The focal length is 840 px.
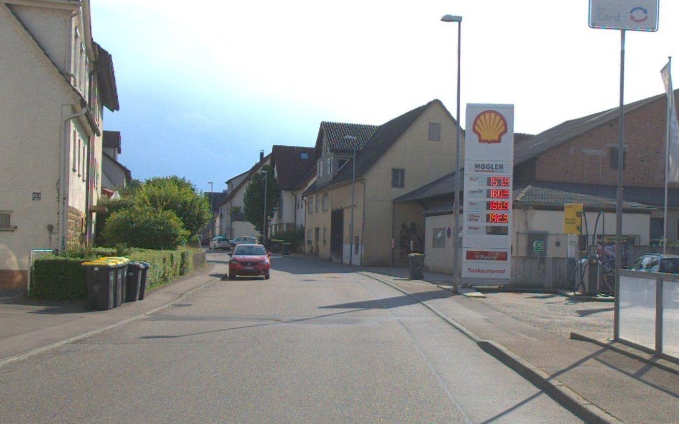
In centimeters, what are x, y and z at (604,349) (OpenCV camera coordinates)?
(362, 180, 1121)

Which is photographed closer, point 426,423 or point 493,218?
point 426,423

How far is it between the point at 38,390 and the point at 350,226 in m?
51.2

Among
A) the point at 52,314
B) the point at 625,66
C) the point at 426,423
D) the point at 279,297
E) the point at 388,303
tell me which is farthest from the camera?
the point at 279,297

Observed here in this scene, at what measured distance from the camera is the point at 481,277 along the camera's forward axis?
28926 mm

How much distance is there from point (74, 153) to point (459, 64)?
11.6 m

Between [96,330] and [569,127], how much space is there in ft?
149

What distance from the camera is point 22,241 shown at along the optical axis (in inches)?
920

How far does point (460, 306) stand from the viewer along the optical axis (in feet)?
67.7

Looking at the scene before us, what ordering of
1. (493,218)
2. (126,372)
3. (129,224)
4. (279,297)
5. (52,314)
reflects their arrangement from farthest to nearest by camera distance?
(129,224) → (493,218) → (279,297) → (52,314) → (126,372)

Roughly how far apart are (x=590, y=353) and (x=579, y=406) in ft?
10.7

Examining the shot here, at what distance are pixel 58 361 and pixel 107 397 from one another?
3277 millimetres

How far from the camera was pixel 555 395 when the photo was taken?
334 inches

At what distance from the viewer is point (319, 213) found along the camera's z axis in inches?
2791

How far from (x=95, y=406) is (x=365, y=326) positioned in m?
8.89

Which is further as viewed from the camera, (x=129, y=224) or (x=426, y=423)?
(x=129, y=224)

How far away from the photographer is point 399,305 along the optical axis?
21.6m

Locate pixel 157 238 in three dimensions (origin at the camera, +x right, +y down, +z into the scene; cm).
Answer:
(-737, 104, 3440)

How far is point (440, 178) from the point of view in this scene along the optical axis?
188 ft

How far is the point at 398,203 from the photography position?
56.4m

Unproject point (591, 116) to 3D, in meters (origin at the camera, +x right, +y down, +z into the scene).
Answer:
(17.27, -6.29, 56.75)

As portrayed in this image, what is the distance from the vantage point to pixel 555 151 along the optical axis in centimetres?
4523
